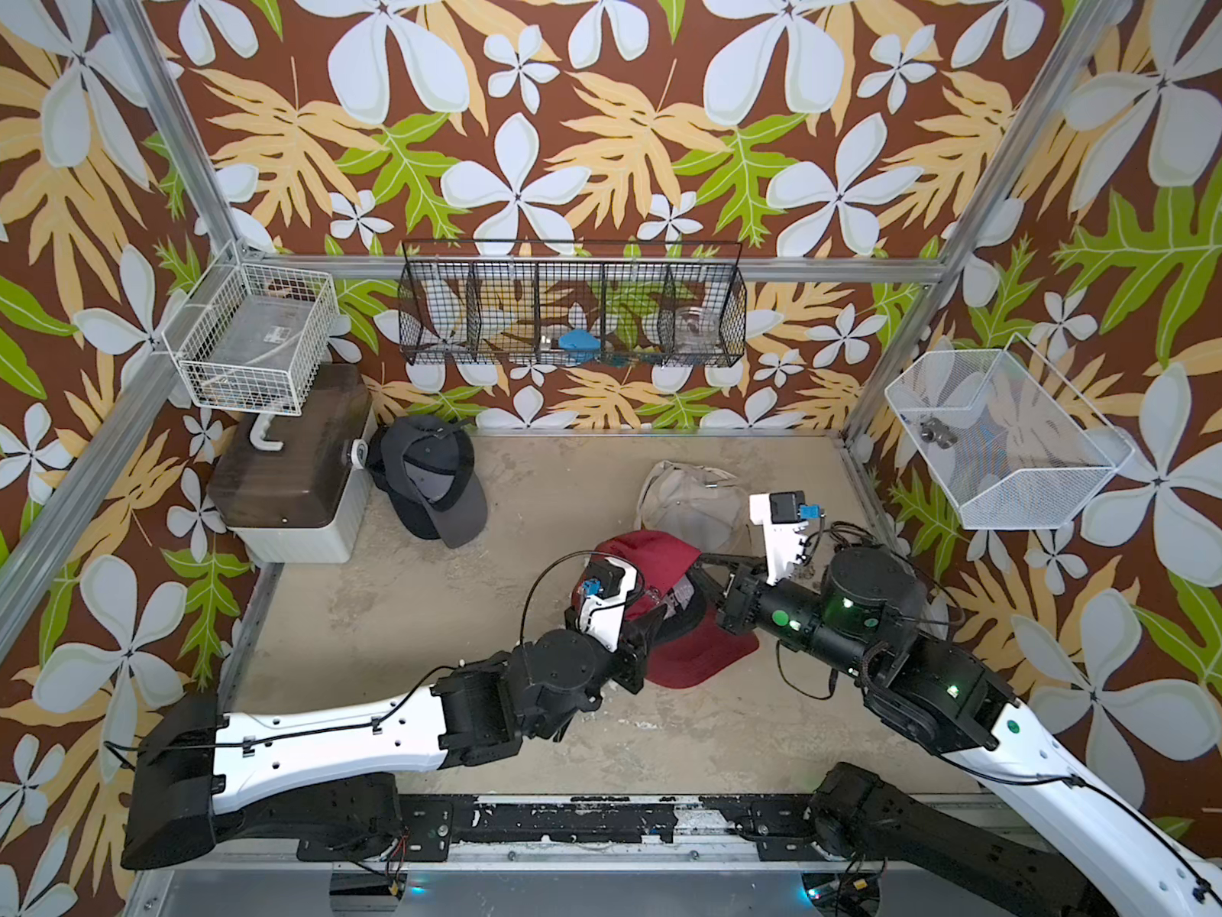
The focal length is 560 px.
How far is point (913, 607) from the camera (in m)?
0.433
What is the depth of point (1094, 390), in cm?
69.5
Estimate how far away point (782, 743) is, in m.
0.833
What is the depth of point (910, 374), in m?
0.870
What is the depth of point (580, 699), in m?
0.474
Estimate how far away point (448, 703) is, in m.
0.516
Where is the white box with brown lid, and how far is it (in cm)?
(286, 487), 93.5 cm
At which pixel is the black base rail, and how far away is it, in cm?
(785, 828), 75.7 cm
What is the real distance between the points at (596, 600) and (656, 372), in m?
0.711
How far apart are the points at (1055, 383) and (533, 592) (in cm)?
77.2
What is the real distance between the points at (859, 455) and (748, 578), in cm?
90.0
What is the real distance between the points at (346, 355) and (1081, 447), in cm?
117.3
